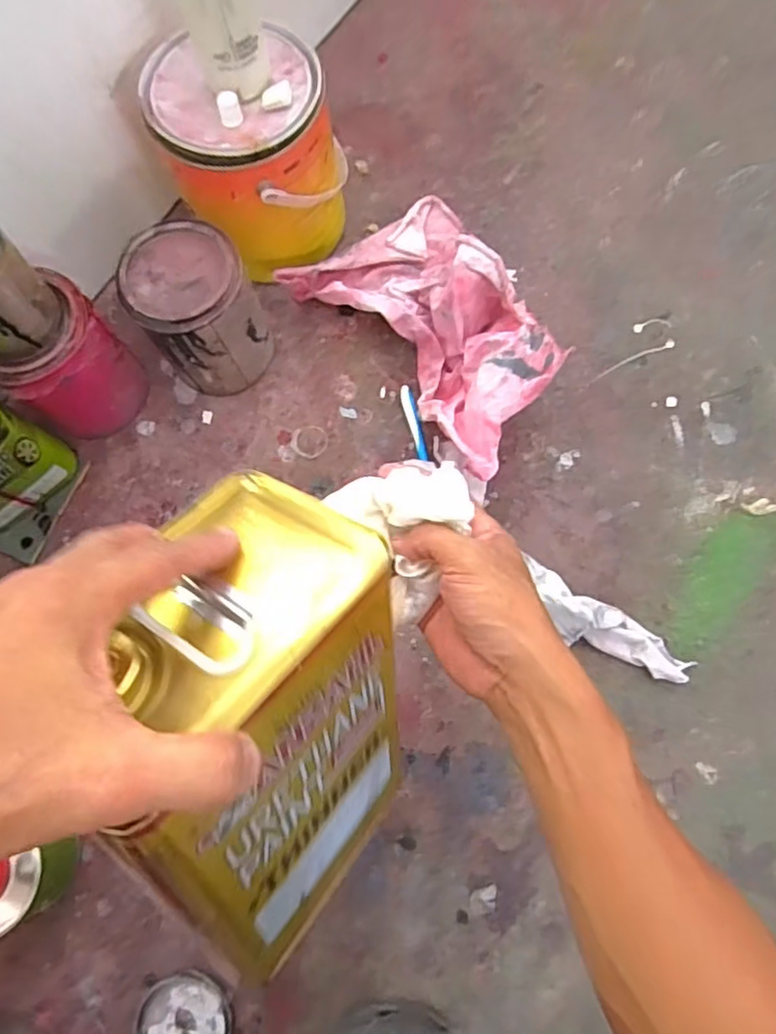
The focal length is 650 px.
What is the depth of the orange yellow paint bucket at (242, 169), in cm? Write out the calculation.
Endpoints: (183, 31), (267, 282)
Physical span ≈ 25.8 cm
Apparent span = sqrt((267 - 183)^2 + (282 - 31)^2) = 265 px
Depth = focal length * physical span / apparent span = 650 * 25.8 / 265 = 63.3 cm
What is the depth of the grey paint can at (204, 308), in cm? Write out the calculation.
Endpoints: (142, 232), (260, 378)
Physical span ≈ 17.9 cm
Apparent span = sqrt((260 - 142)^2 + (378 - 232)^2) = 188 px
Depth = focal length * physical span / apparent span = 650 * 17.9 / 188 = 61.9 cm
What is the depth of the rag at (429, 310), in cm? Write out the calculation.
Endpoints: (282, 269), (492, 479)
Physical span ≈ 28.8 cm
Apparent span = sqrt((492 - 282)^2 + (479 - 269)^2) = 297 px
Depth = focal length * physical span / apparent span = 650 * 28.8 / 297 = 63.0 cm
